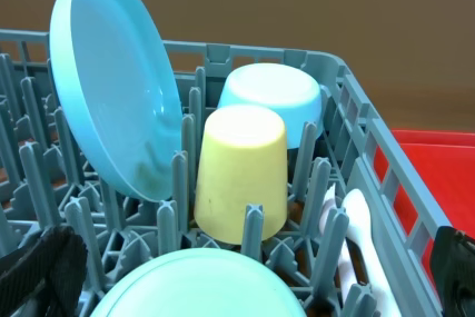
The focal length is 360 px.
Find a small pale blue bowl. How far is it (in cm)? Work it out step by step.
Position in the image: (274, 87)
Edge pixels: (232, 72), (321, 124)
Size in the image = √((321 − 232)² + (124 − 72)²) = 103 px
Physical size ≈ 10.4 cm
Distance = focal length × physical size ÷ size in the image = 360 × 10.4 ÷ 103 = 36.3 cm
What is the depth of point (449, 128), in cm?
50.4
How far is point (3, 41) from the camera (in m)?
0.431
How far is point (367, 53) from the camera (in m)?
0.605
